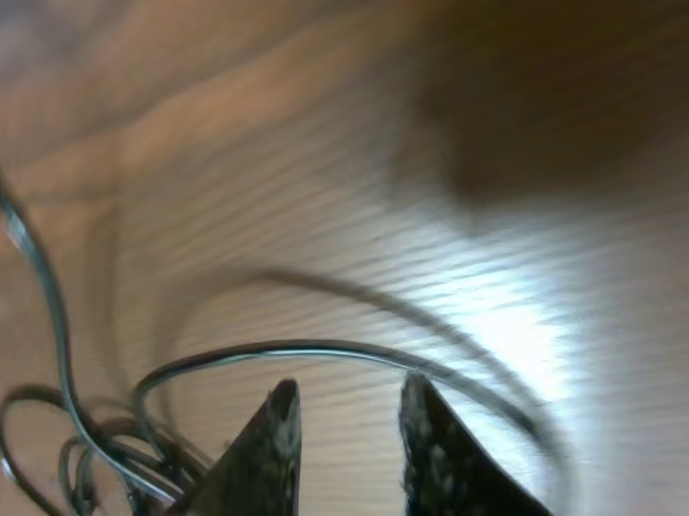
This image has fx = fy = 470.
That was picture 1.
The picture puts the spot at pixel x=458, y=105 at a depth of 10.8 centimeters.
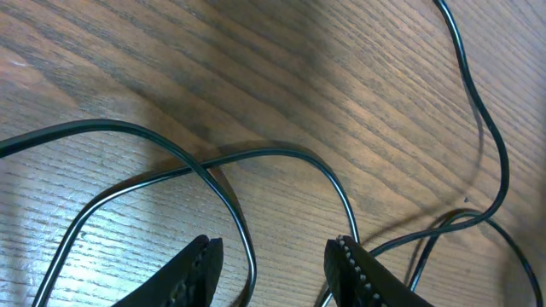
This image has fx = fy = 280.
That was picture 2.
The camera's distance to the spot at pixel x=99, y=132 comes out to 12.3 centimeters.
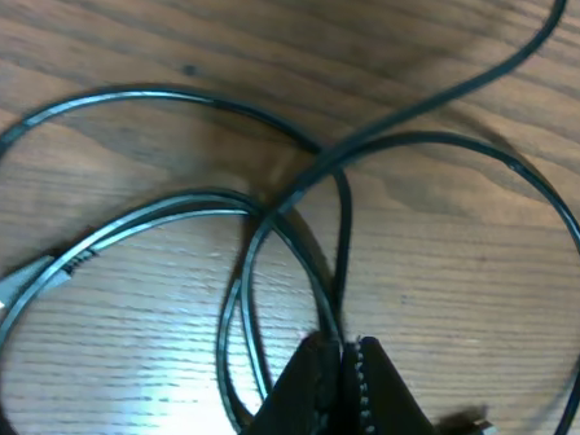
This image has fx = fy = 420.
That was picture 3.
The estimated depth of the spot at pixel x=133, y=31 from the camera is 14.7 centimeters.
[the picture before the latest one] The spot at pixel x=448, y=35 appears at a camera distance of 19.3 centimeters.
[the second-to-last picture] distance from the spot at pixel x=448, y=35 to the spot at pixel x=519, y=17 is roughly 8.0 centimeters
